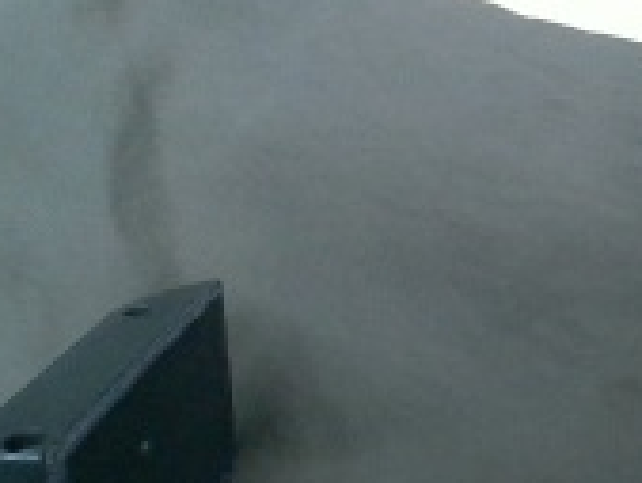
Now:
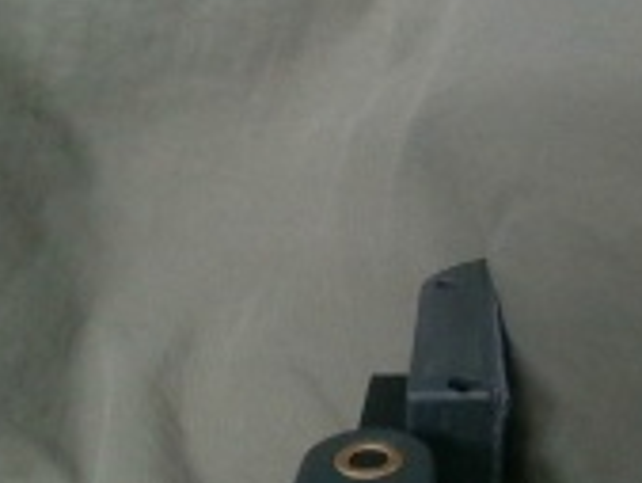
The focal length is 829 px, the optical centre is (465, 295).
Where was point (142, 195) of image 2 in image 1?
out of view
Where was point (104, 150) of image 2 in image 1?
out of view
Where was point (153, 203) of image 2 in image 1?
out of view
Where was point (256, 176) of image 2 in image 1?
out of view
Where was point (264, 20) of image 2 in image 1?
out of view
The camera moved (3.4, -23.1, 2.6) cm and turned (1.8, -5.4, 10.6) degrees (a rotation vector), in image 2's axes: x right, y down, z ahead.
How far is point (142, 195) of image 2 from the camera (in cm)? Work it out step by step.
In image 1: out of view, so can't triangulate
Estimated depth ≈ 15.2 cm
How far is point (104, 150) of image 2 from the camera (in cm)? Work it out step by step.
In image 1: out of view, so can't triangulate
Estimated depth ≈ 15.3 cm
